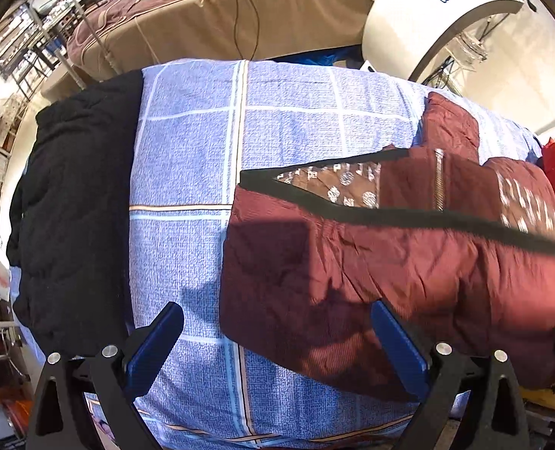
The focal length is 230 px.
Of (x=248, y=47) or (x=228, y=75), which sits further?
(x=248, y=47)

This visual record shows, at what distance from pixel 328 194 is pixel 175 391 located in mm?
309

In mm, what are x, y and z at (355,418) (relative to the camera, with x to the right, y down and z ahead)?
(104, 256, 219)

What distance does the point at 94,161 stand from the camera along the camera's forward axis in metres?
0.245

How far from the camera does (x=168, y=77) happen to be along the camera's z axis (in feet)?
1.056

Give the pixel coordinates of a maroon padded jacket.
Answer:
(411, 267)

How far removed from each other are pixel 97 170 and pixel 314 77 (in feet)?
1.177

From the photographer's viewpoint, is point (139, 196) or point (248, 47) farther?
point (248, 47)

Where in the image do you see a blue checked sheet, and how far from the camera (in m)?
(286, 138), 0.305 m

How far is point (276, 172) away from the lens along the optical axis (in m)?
0.282

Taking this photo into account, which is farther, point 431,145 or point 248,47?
point 248,47

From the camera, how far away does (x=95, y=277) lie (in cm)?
21.6

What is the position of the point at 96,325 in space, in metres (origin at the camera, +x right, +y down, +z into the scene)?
(-0.217, 0.118, 0.200)

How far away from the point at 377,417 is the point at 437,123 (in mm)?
444

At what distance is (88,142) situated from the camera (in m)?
0.244

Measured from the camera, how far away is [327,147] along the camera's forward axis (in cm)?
30.5

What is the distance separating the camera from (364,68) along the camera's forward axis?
2.955 feet

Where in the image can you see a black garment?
[72, 206]

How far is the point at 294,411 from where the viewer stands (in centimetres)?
22.6

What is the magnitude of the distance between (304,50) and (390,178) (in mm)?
1070
